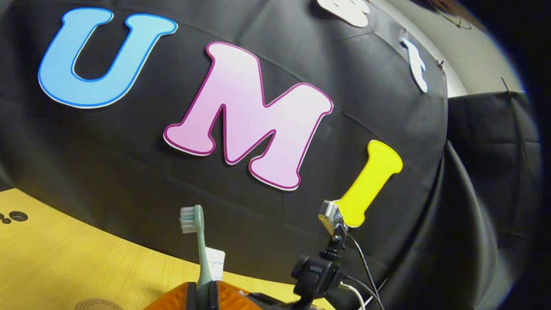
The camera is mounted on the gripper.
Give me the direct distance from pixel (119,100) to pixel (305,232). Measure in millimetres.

approximately 631 millimeters

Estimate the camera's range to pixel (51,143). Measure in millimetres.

approximately 337 millimeters

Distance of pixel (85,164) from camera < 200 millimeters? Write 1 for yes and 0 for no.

0

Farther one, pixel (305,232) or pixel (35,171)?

pixel (305,232)

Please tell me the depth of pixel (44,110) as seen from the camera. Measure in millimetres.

approximately 309 millimeters

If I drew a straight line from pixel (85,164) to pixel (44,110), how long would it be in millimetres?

approximately 198 millimeters

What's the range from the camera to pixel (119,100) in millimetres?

approximately 390 millimeters

